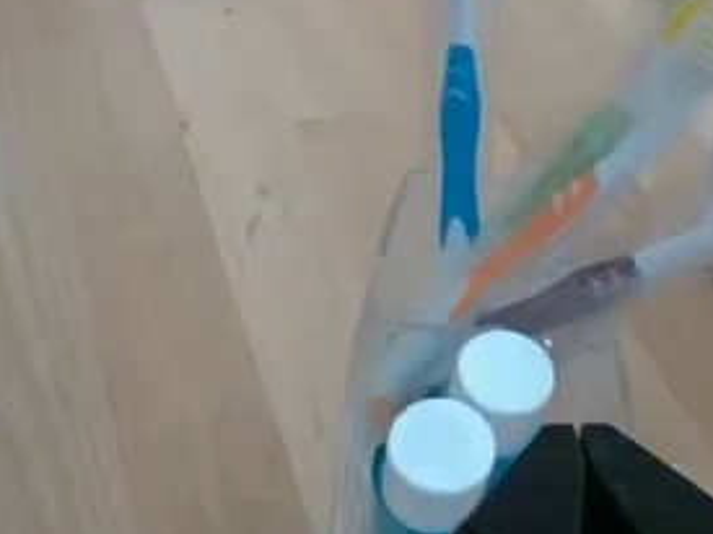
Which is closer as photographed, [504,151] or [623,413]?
[623,413]

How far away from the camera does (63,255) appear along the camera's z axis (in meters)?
0.319

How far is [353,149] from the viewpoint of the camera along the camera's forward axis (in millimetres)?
369

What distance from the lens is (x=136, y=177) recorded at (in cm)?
34.7

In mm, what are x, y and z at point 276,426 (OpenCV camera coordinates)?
(-25, 52, 279)

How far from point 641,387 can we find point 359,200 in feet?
0.446

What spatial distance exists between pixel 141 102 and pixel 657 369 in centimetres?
24.0

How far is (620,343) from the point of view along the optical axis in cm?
31.1

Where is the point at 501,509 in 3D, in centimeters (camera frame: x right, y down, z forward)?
(1.4, 2.3, 7.7)

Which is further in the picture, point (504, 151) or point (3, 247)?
point (504, 151)

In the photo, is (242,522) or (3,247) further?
(3,247)

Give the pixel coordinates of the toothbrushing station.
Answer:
(366, 488)

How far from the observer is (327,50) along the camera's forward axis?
1.352 ft

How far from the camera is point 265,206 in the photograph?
0.343 m

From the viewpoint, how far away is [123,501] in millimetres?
260

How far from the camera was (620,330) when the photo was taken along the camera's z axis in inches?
12.44

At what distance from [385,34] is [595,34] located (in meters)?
0.117

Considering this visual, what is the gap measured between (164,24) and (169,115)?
0.210ft
